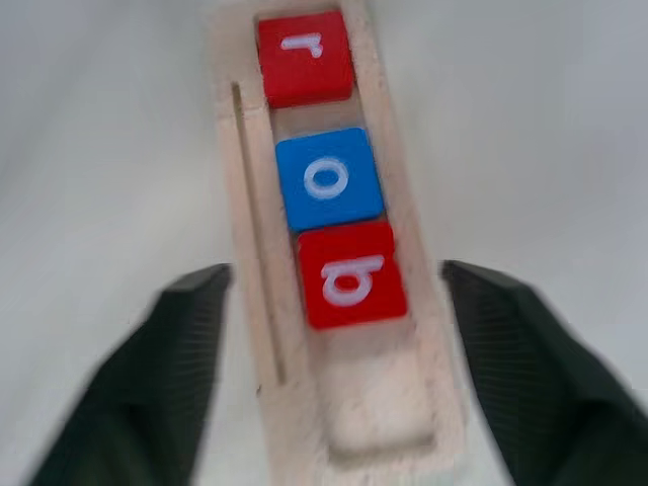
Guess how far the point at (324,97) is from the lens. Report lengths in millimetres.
138 mm.
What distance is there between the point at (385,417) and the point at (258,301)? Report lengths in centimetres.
5.1 cm.
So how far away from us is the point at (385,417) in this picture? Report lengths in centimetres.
11.7 cm.
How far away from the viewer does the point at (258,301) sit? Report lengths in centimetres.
12.5 cm.
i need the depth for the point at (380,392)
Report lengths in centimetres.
11.9 cm.
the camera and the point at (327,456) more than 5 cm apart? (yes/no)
Yes.
